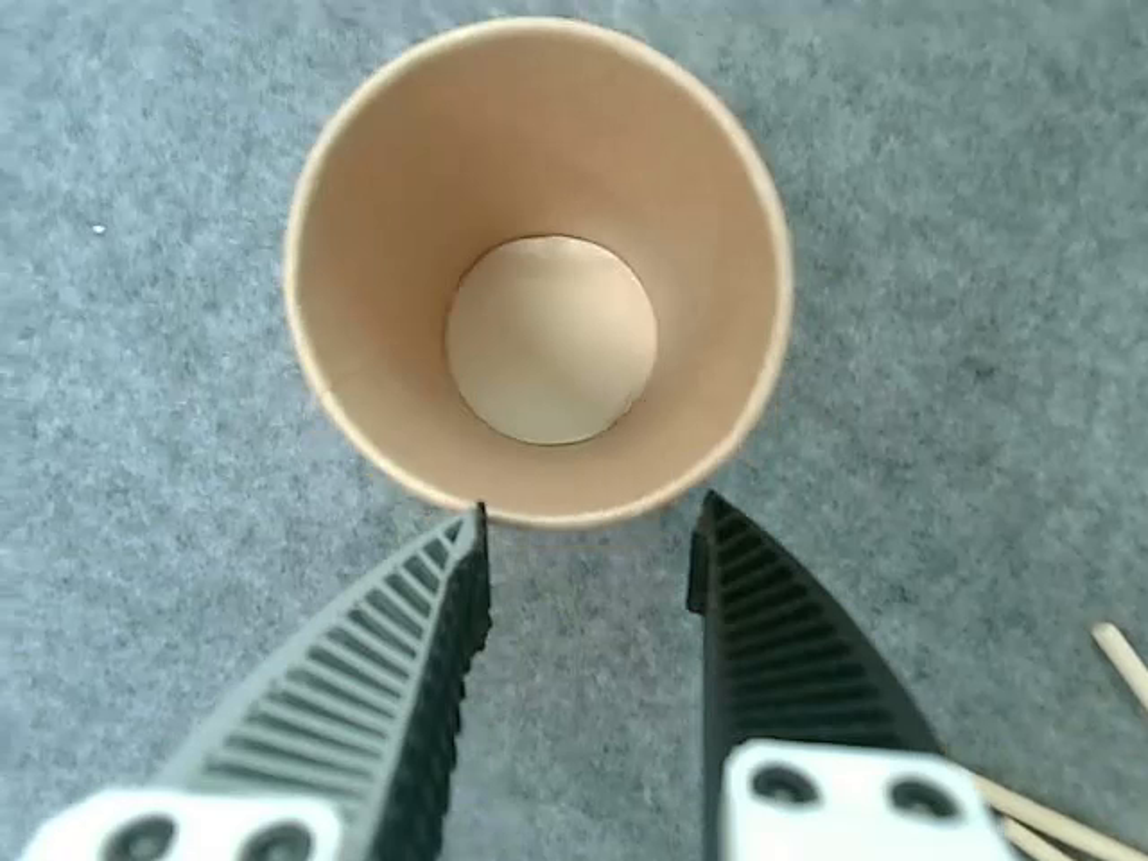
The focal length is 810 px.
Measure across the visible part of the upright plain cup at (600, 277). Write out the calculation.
Real size ~ 7.9 cm
Opposite edges: (285, 249), (791, 295)
Size in pixels = sqrt((791 - 285)**2 + (295 - 249)**2) = 508 px
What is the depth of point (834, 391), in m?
0.197
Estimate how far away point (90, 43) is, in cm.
18.9
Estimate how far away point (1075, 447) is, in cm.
20.0
